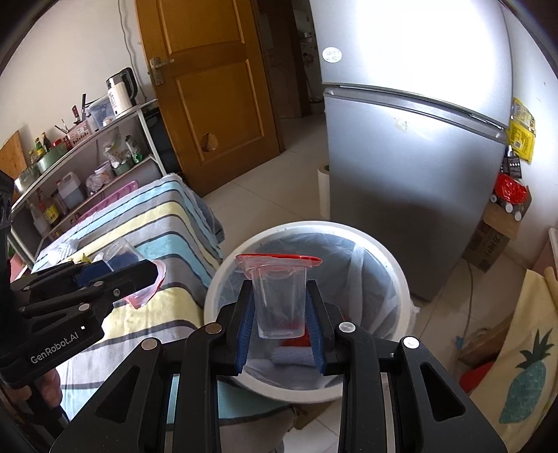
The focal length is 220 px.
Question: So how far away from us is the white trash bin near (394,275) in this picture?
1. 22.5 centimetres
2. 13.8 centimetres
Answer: 1.

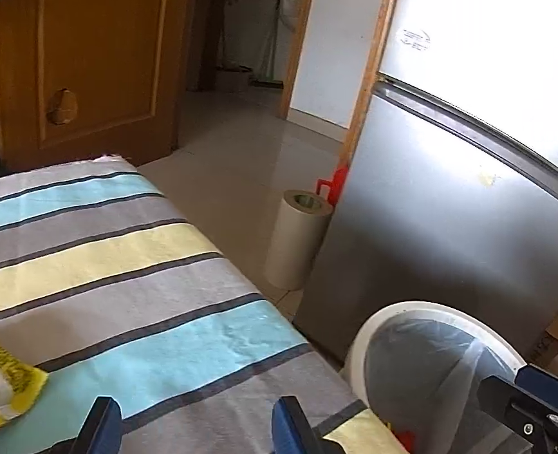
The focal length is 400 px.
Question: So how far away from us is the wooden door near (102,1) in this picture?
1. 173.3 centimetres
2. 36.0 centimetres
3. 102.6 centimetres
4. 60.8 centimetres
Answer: 3.

